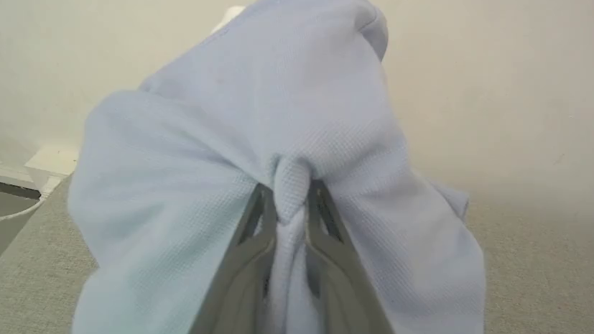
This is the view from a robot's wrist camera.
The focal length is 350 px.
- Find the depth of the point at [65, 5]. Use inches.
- Roughly 16.9 in.
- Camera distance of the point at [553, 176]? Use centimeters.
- 46.1 cm or so.
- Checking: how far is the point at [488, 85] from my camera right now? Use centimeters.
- Somewhere near 38.9 cm.
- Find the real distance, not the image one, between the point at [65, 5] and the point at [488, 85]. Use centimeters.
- Roughly 51.9 cm.
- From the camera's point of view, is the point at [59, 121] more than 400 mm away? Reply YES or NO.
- YES
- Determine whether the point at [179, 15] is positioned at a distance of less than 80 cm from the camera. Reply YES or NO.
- YES
